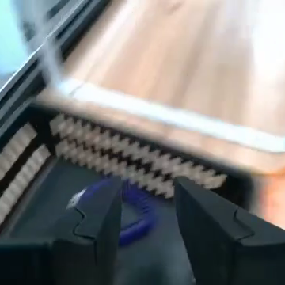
Q: What about the black basket at (x=14, y=169), within 200 millimeters of the jaw tips?
A: yes
